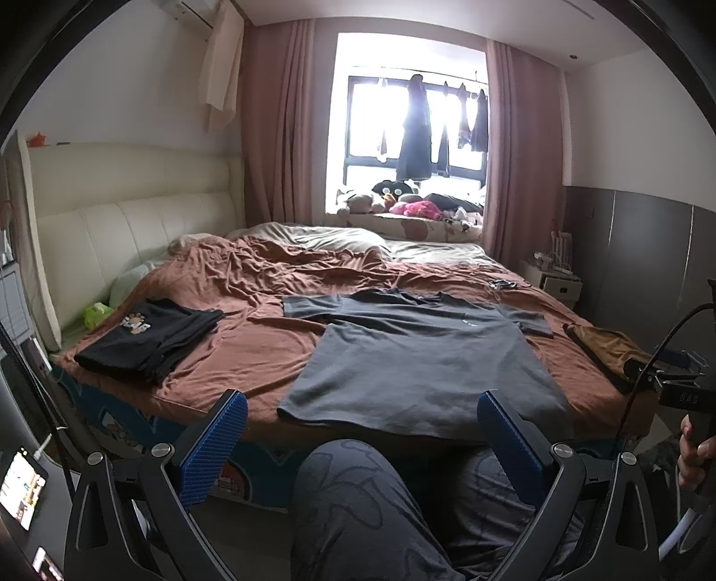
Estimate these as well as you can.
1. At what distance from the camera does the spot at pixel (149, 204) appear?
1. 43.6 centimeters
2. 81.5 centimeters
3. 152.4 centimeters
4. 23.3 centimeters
2.
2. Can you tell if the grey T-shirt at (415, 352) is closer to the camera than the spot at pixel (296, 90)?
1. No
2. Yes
2.
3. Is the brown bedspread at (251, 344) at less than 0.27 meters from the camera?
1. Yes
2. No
2.
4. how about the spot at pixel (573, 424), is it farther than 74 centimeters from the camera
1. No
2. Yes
1.
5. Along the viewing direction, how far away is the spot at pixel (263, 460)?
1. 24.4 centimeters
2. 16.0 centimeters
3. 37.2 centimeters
3.
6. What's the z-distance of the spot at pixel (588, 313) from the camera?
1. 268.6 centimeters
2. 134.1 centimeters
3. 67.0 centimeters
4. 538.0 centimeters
2.
